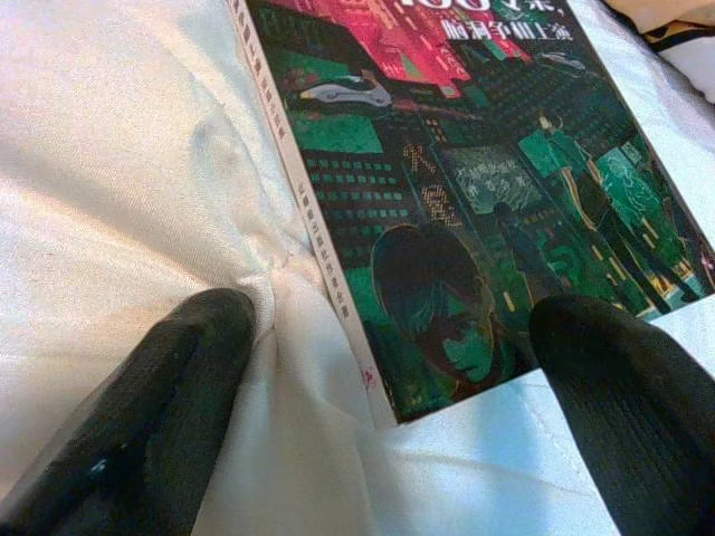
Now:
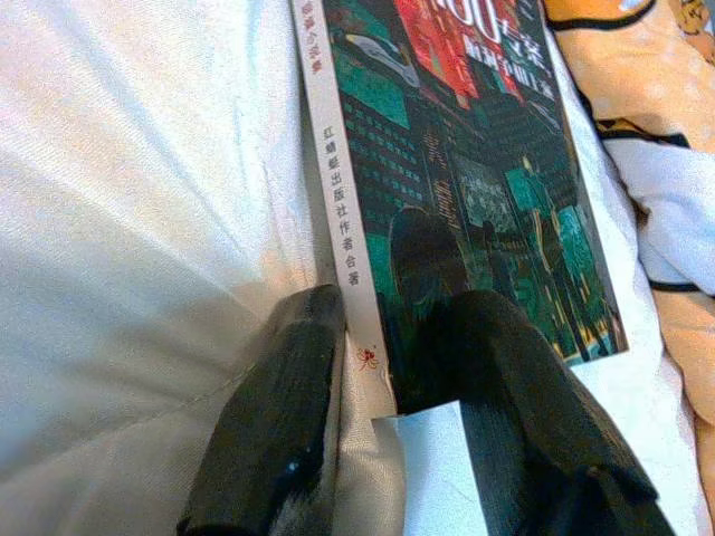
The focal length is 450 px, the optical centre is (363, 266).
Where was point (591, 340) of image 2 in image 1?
[669, 287]
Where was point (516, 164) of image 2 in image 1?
[531, 129]
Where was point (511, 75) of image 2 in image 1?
[509, 36]
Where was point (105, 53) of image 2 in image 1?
[101, 179]
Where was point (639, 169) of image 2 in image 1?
[713, 68]
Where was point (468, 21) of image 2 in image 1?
[445, 4]
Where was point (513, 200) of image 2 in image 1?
[532, 168]
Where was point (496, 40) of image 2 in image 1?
[484, 7]
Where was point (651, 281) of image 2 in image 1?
out of view
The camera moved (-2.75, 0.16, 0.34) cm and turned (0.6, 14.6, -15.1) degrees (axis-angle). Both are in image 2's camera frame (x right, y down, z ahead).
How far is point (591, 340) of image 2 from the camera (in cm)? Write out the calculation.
Same point in image 1: (669, 287)
Lens distortion: small
Without the rotation = (669, 287) rotated by (-0.6, -14.6, 15.1) degrees = (511, 345)
Disparity in x = 511 - 591 = -80 px
Pixels from centre = 511 - 363 = 148 px
Depth = (focal length × move right - pixels from centre × move ahead) / disparity = (450 × (-2.75) - 148 × 0.34) / (-80) = (-1237.5 - 50.32) / (-80) = -1287.82 / (-80) = 16.1 cm
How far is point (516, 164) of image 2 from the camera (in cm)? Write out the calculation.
Same point in image 1: (531, 129)
Lens distortion: small
Without the rotation = (531, 129) rotated by (-0.6, -14.6, 15.1) degrees = (437, 174)
Disparity in x = 437 - 516 = -79 px
Pixels from centre = 437 - 363 = 74 px
Depth = (focal length × move right - pixels from centre × move ahead) / disparity = (450 × (-2.75) - 74 × 0.34) / (-79) = (-1237.5 - 25.16) / (-79) = -1262.66 / (-79) = 16.0 cm
